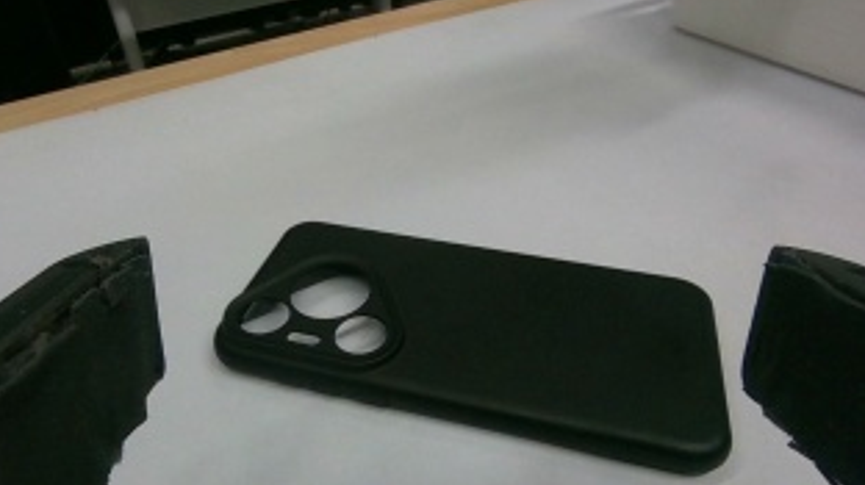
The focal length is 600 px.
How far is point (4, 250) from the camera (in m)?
0.262
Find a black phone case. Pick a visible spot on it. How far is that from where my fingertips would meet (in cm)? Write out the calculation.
Where the fingertips would meet: at (447, 285), depth: about 11.4 cm
Black phone case: at (553, 350), depth: about 19.6 cm
Forward = object depth - fingertip depth = 19.6 - 11.4 = 8.2 cm
Right of the fingertips: about 4.1 cm
Down from the fingertips: about 2.7 cm
Total distance = sqrt(forward^2 + right^2 + down^2) = sqrt(8.2^2 + 4.1^2 + 2.7^2) = 9.6 cm
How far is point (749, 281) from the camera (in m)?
0.231
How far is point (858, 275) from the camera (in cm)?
7.8
